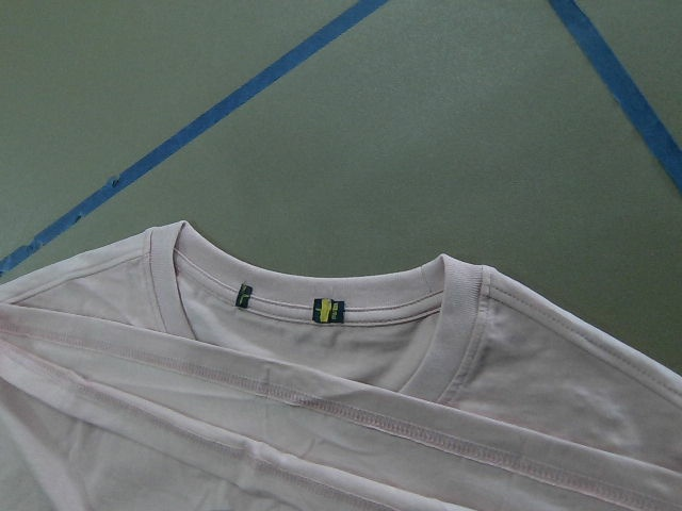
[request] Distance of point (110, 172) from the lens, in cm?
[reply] ~30.8 centimetres
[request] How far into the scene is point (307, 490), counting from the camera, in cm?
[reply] ~24.9 centimetres
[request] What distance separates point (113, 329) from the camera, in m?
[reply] ~0.295 metres
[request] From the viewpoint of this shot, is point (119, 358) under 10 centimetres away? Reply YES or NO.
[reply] NO
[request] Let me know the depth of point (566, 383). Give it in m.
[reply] ~0.217 metres
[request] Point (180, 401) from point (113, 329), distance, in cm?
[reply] ~6.2 centimetres
